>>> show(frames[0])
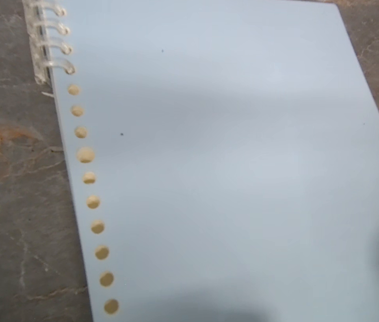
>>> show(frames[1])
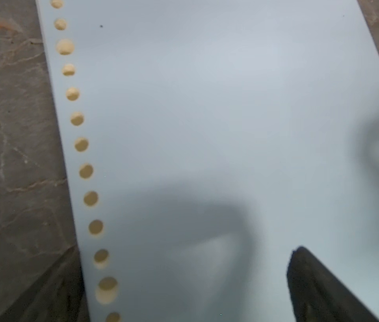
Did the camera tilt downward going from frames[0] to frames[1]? yes
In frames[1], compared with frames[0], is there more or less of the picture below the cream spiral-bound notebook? more
